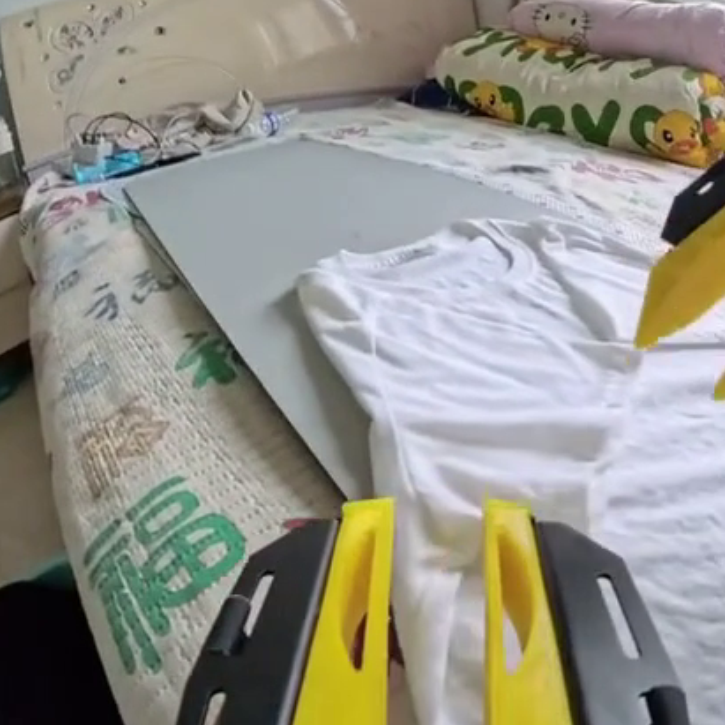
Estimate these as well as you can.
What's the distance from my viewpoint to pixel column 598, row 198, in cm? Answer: 104.3 centimeters
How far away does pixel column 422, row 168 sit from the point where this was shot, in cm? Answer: 122.3 centimeters
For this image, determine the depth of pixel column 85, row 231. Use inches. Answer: 45.5 inches
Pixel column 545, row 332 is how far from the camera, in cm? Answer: 51.2 centimeters
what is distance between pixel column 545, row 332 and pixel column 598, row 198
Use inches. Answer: 28.3 inches
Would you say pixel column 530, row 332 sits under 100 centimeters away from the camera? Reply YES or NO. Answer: YES
